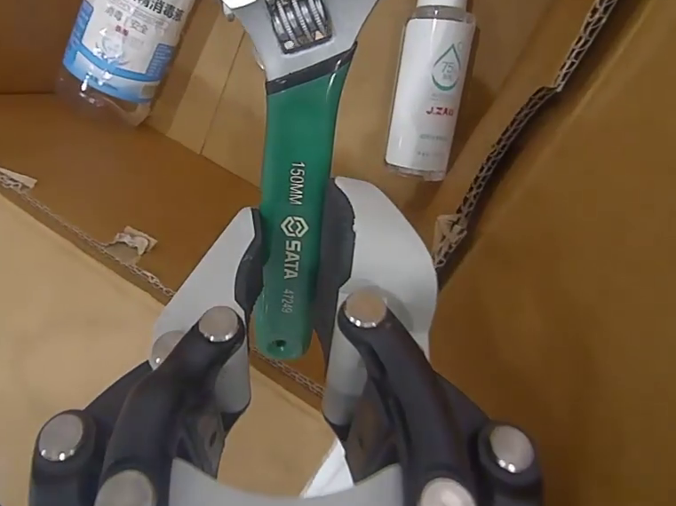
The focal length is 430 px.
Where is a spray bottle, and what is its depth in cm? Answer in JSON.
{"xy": [433, 66], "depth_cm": 23.7}
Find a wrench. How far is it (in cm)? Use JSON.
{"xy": [305, 28], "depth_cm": 10.3}
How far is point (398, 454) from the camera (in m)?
0.066
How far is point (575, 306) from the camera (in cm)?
8.8
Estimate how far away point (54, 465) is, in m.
0.065
